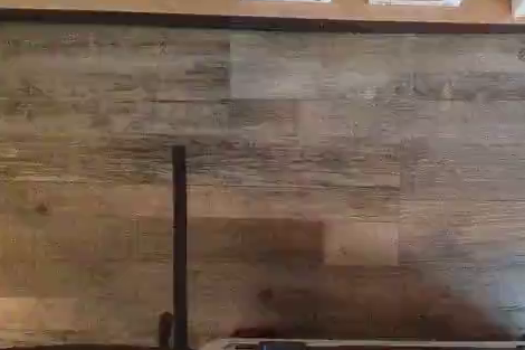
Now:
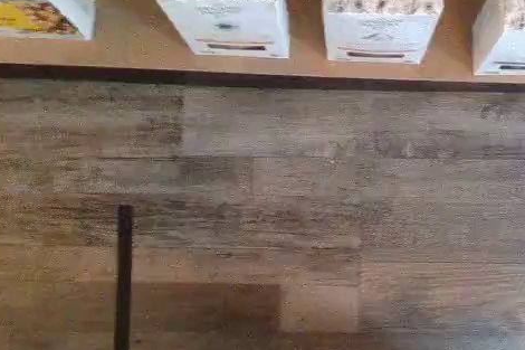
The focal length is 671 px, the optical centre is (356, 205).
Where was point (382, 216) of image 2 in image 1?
[421, 156]
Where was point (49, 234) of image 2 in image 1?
[110, 172]
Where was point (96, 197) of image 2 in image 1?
[152, 138]
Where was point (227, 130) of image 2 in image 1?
[272, 73]
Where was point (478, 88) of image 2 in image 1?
[516, 30]
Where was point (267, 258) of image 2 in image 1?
[311, 196]
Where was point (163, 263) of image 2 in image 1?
[215, 200]
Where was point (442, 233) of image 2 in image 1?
[479, 172]
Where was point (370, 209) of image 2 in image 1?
[409, 149]
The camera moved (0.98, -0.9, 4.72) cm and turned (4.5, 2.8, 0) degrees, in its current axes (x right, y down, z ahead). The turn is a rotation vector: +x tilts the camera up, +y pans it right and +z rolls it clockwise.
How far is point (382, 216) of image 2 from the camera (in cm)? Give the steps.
In image 1: (421, 156)
Lens distortion: small
Without the rotation = (421, 156) rotated by (-4.5, -2.8, 0) degrees = (388, 209)
Shift in y = 209 − 216 = -7 px, too small to triangulate
Estimated depth ≈ 92.0 cm
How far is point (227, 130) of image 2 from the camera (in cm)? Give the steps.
In image 1: (272, 73)
Lens distortion: small
Without the rotation = (272, 73) rotated by (-4.5, -2.8, 0) degrees = (240, 126)
Shift in x = 240 − 227 = 13 px
Pixels from centre = 240 − 356 = -116 px
Depth = (focal length × move right − pixels from centre × move ahead) / shift = (671 × 0.98 − (-116) × 4.72) / 13 = (657.58 − (-547.52)) / 13 = 1205.1 / 13 = 92.7 cm
